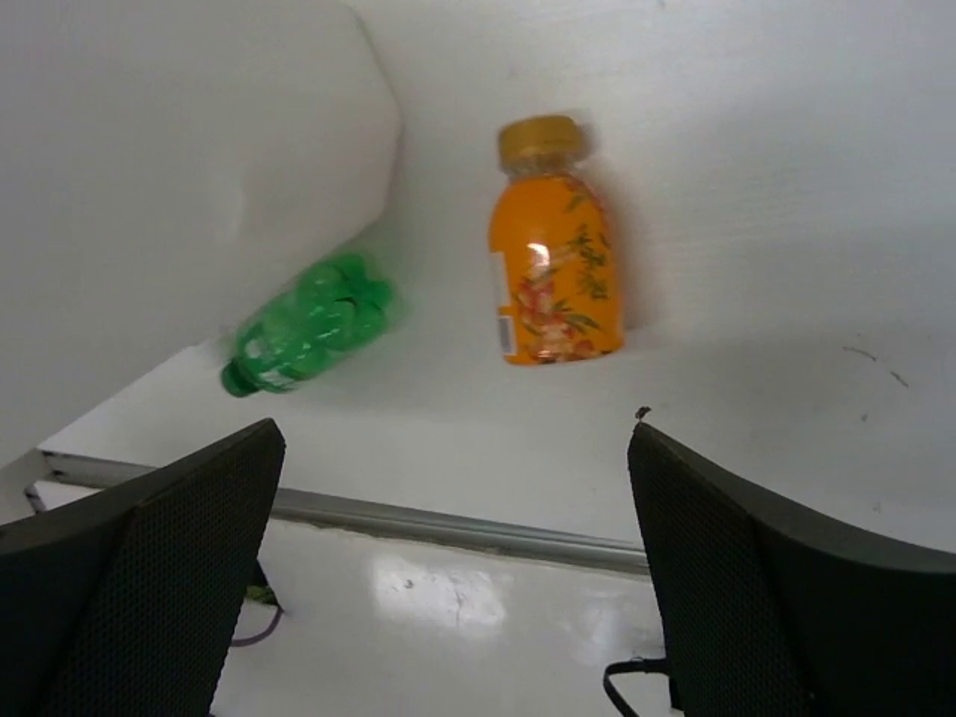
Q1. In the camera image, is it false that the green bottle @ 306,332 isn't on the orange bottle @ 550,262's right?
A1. No

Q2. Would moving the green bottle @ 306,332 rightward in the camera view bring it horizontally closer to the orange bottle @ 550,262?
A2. Yes

